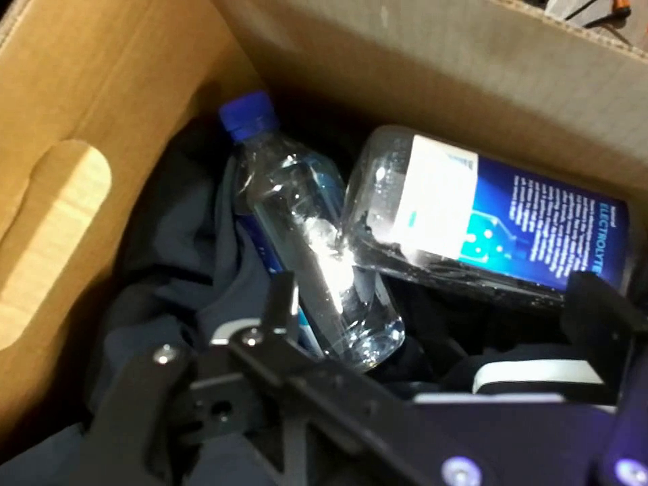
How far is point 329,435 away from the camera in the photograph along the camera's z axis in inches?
3.36

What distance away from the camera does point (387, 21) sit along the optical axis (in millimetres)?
199

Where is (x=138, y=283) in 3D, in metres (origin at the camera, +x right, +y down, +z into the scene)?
(-0.105, 0.023, 0.286)

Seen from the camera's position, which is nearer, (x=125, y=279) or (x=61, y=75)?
(x=61, y=75)

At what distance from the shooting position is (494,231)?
0.207m

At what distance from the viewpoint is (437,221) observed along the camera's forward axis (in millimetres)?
205

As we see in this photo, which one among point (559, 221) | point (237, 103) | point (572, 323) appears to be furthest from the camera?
point (237, 103)

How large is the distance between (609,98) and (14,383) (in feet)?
1.047

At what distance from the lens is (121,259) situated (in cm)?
31.2

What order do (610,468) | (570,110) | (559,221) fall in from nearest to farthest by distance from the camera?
(610,468), (570,110), (559,221)

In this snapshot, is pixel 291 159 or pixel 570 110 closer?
pixel 570 110

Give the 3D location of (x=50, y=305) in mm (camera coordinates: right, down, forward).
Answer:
(-148, 34, 275)

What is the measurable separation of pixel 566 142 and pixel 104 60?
0.208m

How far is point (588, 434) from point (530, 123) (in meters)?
0.162

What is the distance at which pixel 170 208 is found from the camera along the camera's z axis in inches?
11.34

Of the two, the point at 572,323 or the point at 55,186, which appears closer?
the point at 572,323

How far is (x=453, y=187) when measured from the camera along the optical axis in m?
0.208

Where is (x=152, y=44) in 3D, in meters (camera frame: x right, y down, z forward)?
(-0.083, -0.097, 0.246)

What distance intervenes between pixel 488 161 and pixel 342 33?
89mm

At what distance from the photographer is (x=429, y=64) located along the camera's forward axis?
0.700 ft

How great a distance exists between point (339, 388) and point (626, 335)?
0.083 meters

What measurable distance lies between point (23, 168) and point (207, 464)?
6.46 inches

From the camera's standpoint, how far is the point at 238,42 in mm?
310
